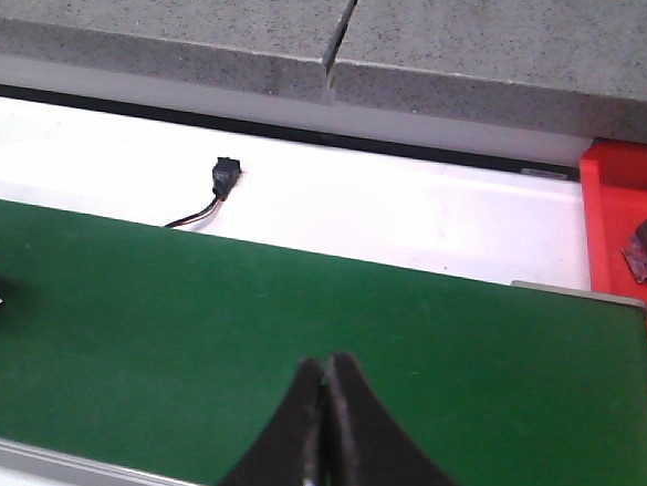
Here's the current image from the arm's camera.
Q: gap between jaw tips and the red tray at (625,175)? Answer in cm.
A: 42.7 cm.
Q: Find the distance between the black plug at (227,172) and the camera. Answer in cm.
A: 47.0 cm.
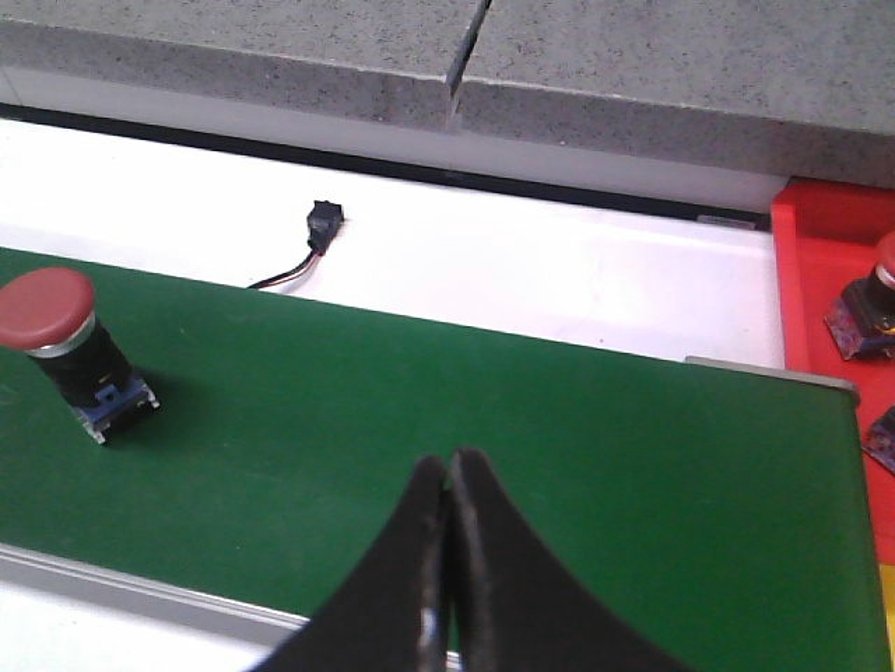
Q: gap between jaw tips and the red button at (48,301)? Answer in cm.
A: 19.5 cm.
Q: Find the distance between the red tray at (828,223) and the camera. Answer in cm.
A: 45.1 cm.
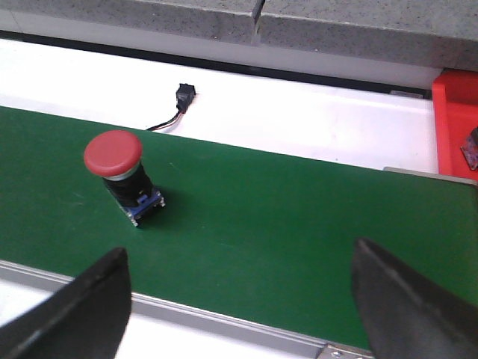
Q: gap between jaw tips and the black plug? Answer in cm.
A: 37.6 cm.
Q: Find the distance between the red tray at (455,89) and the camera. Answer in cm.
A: 43.1 cm.
